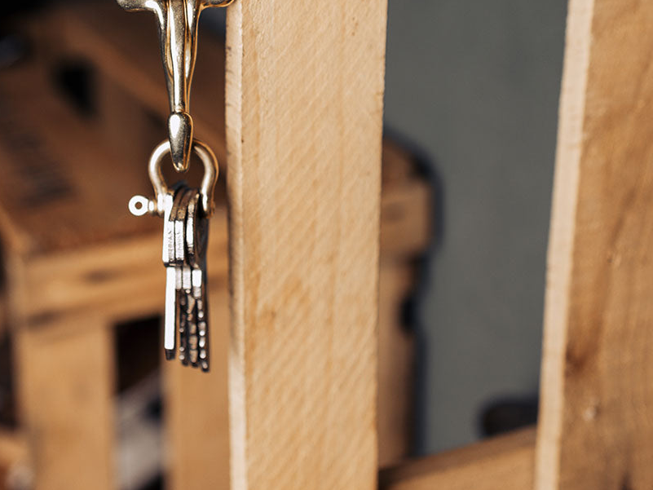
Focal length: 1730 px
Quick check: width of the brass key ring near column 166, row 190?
2.8 cm
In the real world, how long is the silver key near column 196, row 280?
5.8 cm
